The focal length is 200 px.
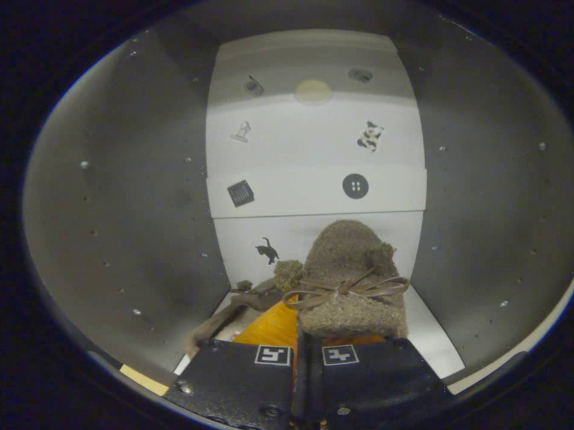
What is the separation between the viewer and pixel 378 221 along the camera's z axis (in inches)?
11.09

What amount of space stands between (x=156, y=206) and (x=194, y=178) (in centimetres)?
9.1

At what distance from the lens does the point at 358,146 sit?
261 mm

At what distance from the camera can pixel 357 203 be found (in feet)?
0.92

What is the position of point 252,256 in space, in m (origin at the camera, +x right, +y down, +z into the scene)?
(-0.061, 0.082, 0.329)

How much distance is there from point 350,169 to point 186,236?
0.848ft

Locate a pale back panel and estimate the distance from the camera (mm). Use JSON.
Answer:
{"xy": [315, 155], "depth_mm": 273}

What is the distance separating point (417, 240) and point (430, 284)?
0.299 ft

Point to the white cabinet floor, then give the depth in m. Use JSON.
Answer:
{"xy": [430, 334], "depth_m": 0.172}

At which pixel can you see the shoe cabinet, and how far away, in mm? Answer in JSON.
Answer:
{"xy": [143, 209], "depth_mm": 169}

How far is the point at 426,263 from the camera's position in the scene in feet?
0.84

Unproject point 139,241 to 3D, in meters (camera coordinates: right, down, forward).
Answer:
(-0.155, 0.029, 0.159)

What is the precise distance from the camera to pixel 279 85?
0.834 ft

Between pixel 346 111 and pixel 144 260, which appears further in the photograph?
pixel 346 111

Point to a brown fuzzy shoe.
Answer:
(349, 269)

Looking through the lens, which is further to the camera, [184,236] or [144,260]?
[184,236]

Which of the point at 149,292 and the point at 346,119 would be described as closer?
the point at 149,292

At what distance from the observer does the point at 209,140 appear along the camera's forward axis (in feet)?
0.95

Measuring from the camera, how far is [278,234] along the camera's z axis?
31.1 centimetres

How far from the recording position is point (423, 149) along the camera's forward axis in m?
0.24

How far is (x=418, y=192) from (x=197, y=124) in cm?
37.4
